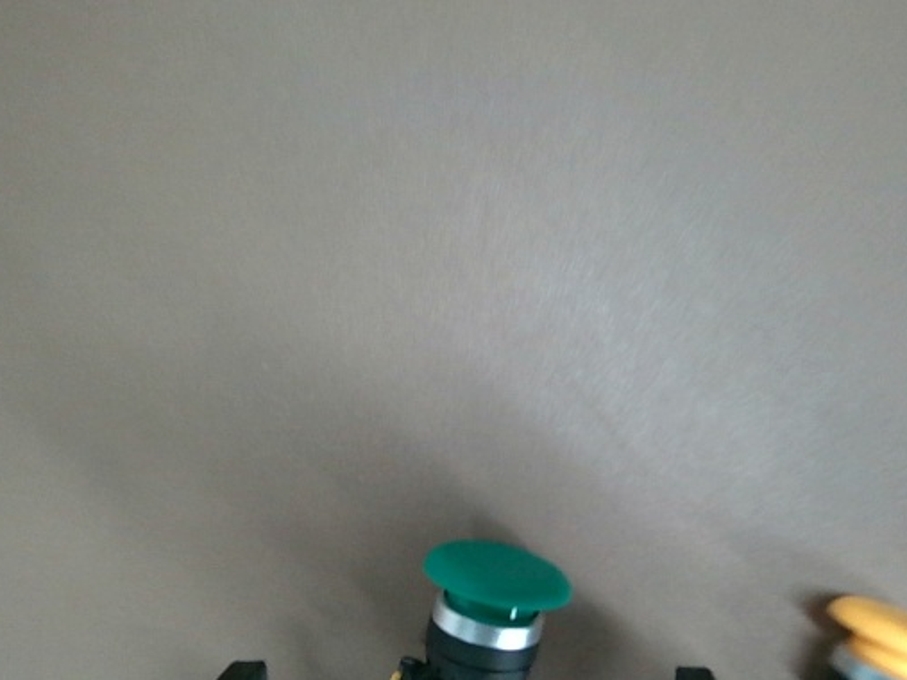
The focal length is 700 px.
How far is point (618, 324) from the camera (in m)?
0.195
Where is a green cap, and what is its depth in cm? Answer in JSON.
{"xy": [496, 582], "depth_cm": 17.4}
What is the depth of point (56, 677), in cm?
20.1
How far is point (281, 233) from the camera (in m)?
0.196
